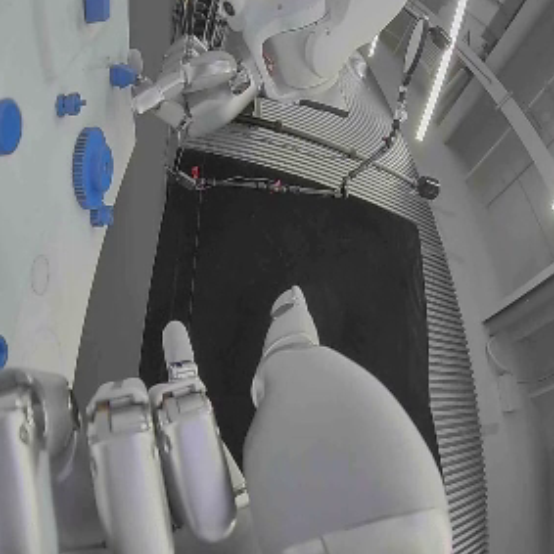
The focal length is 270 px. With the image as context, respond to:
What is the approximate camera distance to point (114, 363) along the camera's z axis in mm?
323

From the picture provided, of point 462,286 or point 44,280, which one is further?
point 462,286

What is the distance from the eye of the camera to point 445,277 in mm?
1327

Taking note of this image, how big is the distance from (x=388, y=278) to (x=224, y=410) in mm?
823

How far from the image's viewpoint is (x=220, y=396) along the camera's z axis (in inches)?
30.04

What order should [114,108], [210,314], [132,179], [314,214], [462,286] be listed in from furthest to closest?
1. [462,286]
2. [314,214]
3. [210,314]
4. [132,179]
5. [114,108]

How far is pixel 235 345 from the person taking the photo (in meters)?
0.83

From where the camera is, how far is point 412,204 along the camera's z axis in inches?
54.83

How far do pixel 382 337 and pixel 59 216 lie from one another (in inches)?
42.22

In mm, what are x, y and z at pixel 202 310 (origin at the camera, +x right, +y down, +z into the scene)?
(-240, 82, 831)

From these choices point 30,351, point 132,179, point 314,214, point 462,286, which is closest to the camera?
point 30,351

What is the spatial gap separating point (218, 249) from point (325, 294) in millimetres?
414

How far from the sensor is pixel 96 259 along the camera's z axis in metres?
0.24

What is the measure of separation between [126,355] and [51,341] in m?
0.26

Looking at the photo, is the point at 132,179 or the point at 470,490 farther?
the point at 470,490

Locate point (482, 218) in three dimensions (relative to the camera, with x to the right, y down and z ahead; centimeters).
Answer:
(169.5, -47.5, 184.8)

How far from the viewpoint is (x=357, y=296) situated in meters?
1.03

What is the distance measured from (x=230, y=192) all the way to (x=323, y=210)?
38.9 centimetres

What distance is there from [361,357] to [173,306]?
69.4 cm

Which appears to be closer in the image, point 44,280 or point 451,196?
point 44,280

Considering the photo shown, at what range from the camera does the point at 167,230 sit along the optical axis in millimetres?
878

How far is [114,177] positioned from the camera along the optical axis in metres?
0.27

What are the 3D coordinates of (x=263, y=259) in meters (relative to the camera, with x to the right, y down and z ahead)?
(-0.048, -0.051, 0.951)
